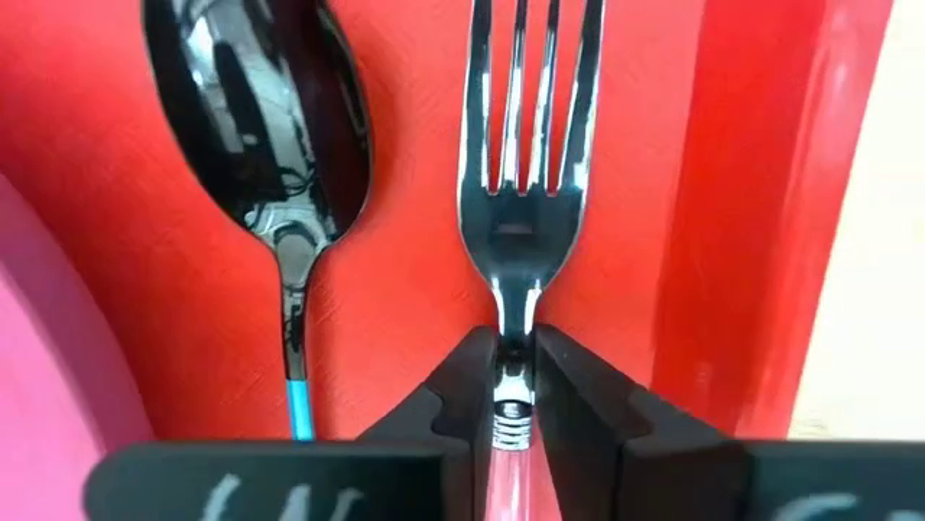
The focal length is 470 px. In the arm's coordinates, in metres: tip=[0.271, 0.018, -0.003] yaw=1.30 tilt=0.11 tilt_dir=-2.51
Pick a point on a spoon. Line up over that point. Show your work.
Spoon: at (255, 71)
Where the gripper would land: (509, 330)
Offset right in the image: about -0.045 m
Offset up in the image: about 0.058 m
Image right, in the arm's axes = (cos(yaw), sin(yaw)) = (cos(1.30), sin(1.30)) = (0.267, 0.964)
Image up, in the arm's axes = (-sin(yaw), cos(yaw)) = (-0.964, 0.267)
Move = offset right * image right + offset up * image up = -0.045 * (0.267, 0.964) + 0.058 * (-0.964, 0.267) = (-0.068, -0.028) m
Target = tip + move = (0.271, 0.018) + (-0.068, -0.028) = (0.203, -0.010) m
Distance to move = sqrt((-0.068)^2 + (-0.028)^2) = 0.074 m
Lined up to begin with (within 0.02 m)? 0.074 >= 0.02, so no
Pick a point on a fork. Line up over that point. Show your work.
Fork: at (518, 223)
Where the gripper would land: (509, 330)
Offset right in the image: about 0.001 m
Offset up in the image: about 0.028 m
Image right, in the arm's axes = (cos(yaw), sin(yaw)) = (cos(1.30), sin(1.30)) = (0.267, 0.964)
Image up, in the arm's axes = (-sin(yaw), cos(yaw)) = (-0.964, 0.267)
Move = offset right * image right + offset up * image up = 0.001 * (0.267, 0.964) + 0.028 * (-0.964, 0.267) = (-0.027, 0.008) m
Target = tip + move = (0.271, 0.018) + (-0.027, 0.008) = (0.244, 0.026) m
Distance to move = sqrt((-0.027)^2 + 0.008^2) = 0.028 m
Lined up to begin with (within 0.02 m)? 0.028 >= 0.02, so no
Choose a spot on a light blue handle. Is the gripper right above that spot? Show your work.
Light blue handle: at (297, 385)
Where the gripper would land: (509, 330)
Offset right in the image: about -0.051 m
Offset up in the image: about -0.013 m
Image right, in the arm's axes = (cos(yaw), sin(yaw)) = (cos(1.30), sin(1.30)) = (0.267, 0.964)
Image up, in the arm's axes = (-sin(yaw), cos(yaw)) = (-0.964, 0.267)
Move = offset right * image right + offset up * image up = -0.051 * (0.267, 0.964) + (-0.013) * (-0.964, 0.267) = (-0.001, -0.053) m
Target = tip + move = (0.271, 0.018) + (-0.001, -0.053) = (0.270, -0.035) m
Distance to move = sqrt((-0.001)^2 + (-0.053)^2) = 0.053 m
Lined up (within 0.02 m)? 0.053 >= 0.02, so no
